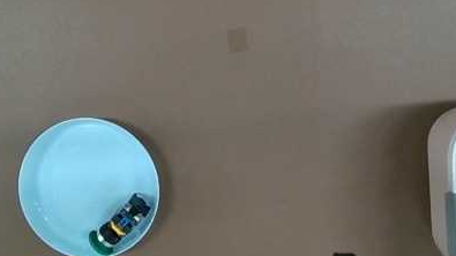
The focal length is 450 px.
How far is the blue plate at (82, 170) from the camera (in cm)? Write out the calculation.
Actual span: about 18.2 cm
Opposite edges: (19, 188), (158, 188)
Span in pixels = 158 - 19 = 139 px
Depth = focal length * actual span / span in pixels = 450 * 18.2 / 139 = 58.9 cm
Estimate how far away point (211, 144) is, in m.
0.577
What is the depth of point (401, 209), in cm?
56.6
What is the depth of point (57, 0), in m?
0.580
